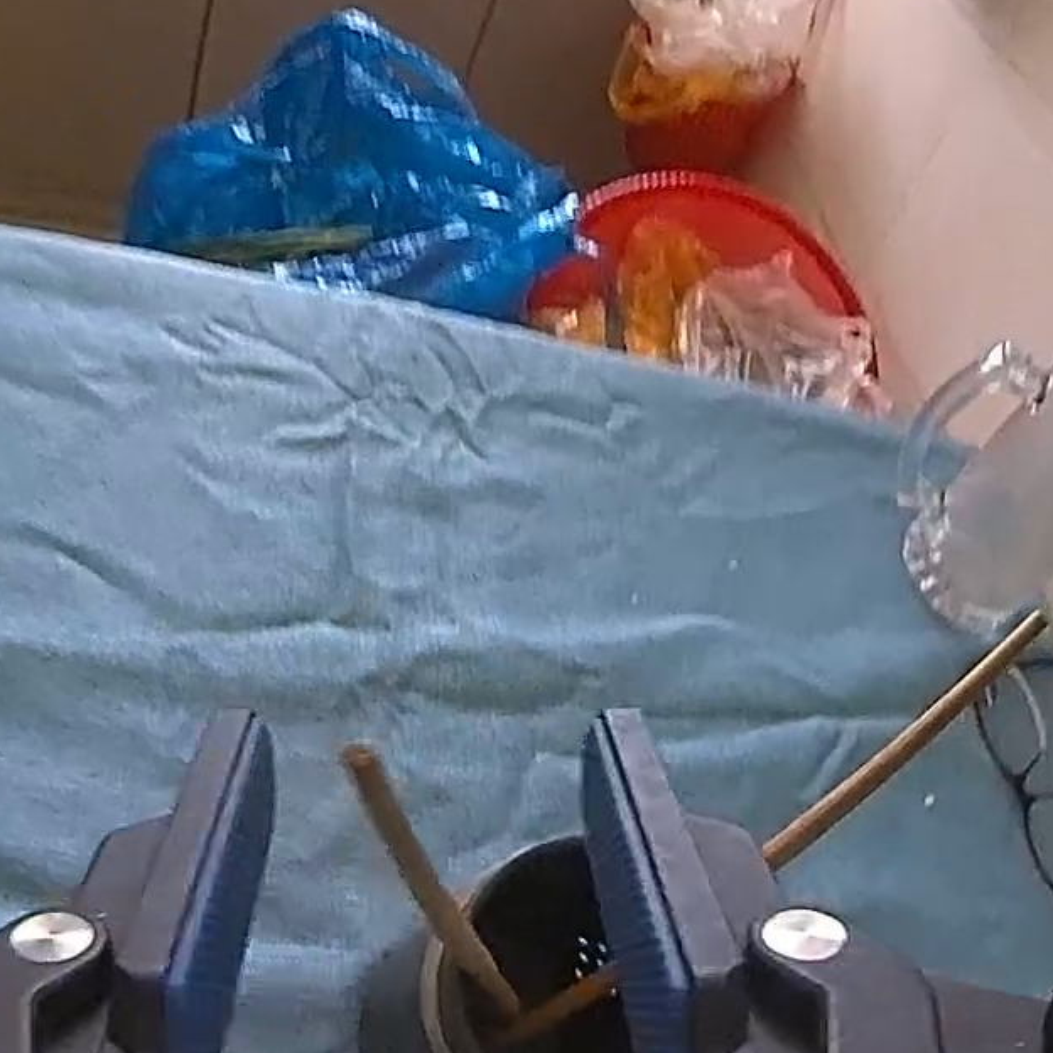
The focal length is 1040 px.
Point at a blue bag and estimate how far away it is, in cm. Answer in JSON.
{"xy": [355, 154], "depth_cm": 81.1}
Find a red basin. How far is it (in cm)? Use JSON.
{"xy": [711, 275], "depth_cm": 93.1}
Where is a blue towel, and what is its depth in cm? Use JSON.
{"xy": [137, 529], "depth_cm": 40.1}
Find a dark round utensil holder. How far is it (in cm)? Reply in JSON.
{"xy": [540, 1035], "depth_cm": 25.6}
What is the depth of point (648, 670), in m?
0.429
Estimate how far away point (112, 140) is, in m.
1.427
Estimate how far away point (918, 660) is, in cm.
48.0
